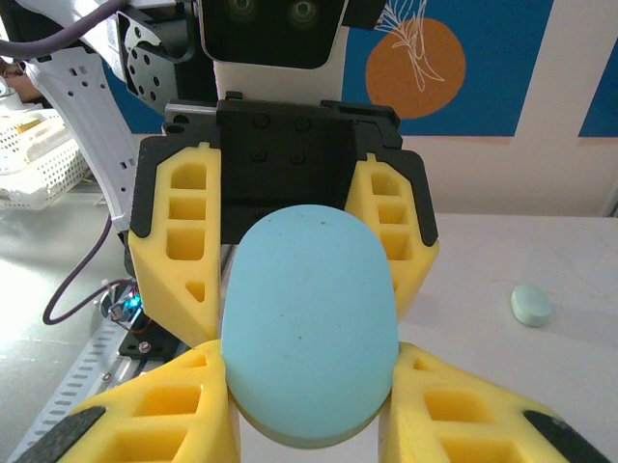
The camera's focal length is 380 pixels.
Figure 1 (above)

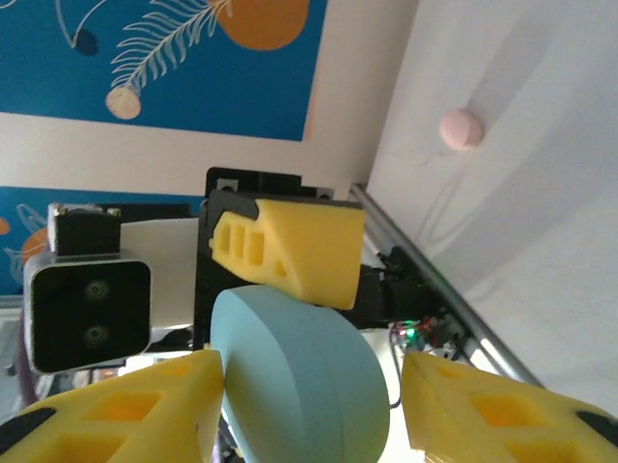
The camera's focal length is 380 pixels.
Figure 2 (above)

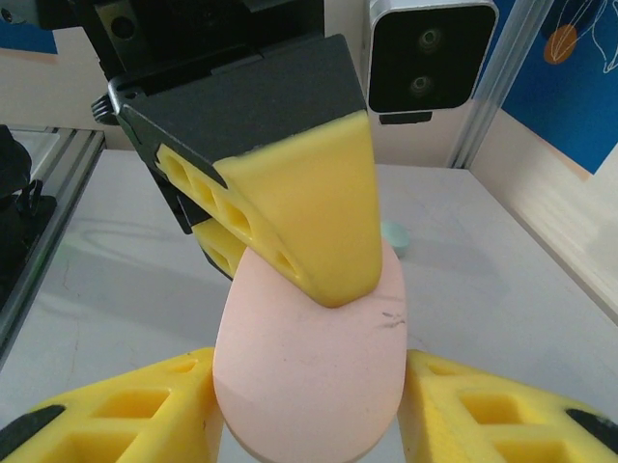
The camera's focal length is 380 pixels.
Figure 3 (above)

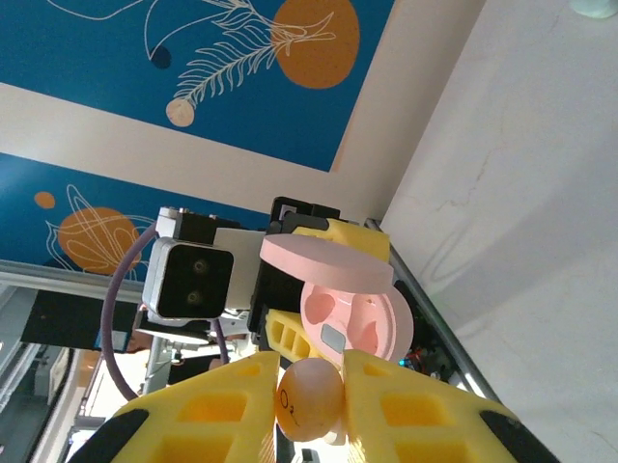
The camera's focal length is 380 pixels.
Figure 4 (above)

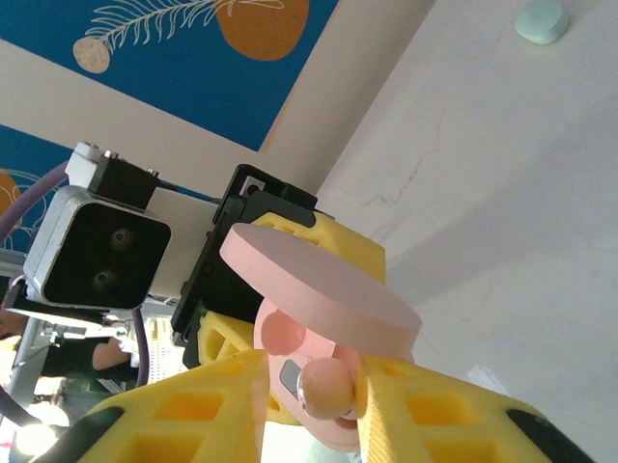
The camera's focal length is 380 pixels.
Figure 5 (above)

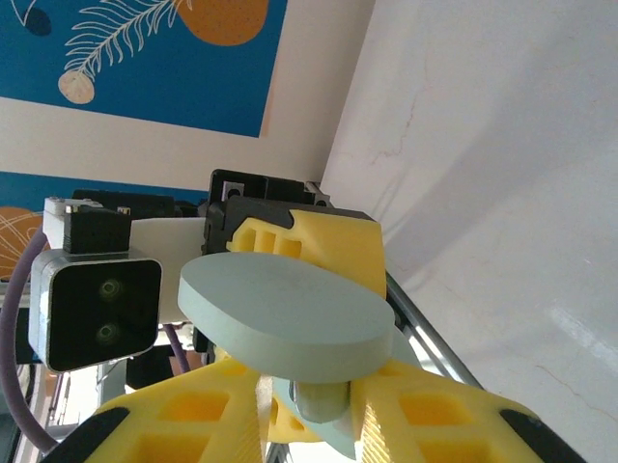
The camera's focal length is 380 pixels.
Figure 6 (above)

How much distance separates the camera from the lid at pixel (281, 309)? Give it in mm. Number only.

79

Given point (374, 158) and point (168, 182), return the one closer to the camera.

point (374, 158)

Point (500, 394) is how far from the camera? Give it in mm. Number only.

370

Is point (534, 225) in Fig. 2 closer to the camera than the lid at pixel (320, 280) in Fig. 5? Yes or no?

no

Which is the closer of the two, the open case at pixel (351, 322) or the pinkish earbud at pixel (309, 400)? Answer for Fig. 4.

pinkish earbud

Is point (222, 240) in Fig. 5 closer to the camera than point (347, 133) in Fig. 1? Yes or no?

no

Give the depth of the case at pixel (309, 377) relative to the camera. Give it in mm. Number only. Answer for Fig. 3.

75

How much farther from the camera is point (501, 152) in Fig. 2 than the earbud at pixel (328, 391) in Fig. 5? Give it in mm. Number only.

336

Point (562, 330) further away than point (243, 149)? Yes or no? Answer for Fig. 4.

no

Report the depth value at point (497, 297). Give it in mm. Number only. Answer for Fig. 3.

503

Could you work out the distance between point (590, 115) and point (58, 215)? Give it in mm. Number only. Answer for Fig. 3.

770

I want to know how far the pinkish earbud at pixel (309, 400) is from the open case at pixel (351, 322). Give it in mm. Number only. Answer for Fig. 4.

74

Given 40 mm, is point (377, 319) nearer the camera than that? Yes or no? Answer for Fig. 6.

no

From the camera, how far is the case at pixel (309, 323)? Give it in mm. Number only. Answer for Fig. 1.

82

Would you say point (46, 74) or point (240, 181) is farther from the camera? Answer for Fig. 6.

point (46, 74)

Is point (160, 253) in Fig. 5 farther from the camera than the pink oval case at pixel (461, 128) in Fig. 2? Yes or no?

no

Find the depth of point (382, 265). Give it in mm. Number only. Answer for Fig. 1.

93

